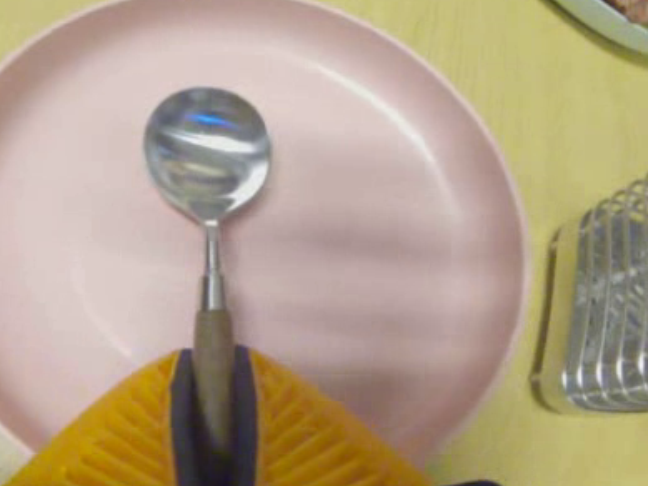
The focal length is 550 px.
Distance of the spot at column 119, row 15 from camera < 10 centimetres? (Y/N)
N
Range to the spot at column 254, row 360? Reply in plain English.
From the lens, the spot at column 254, row 360 is about 14.6 centimetres away.
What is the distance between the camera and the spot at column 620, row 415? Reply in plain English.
The range from the camera to the spot at column 620, row 415 is 22.4 centimetres.
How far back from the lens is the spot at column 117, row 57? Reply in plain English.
The camera sees the spot at column 117, row 57 at a depth of 19.3 centimetres.
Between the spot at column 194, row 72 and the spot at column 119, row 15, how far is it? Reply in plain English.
The spot at column 119, row 15 and the spot at column 194, row 72 sit about 4.1 centimetres from each other.
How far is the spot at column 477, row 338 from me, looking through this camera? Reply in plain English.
The depth of the spot at column 477, row 338 is 19.0 centimetres.
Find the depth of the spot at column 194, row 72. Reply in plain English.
The distance between the camera and the spot at column 194, row 72 comes out to 20.7 centimetres.
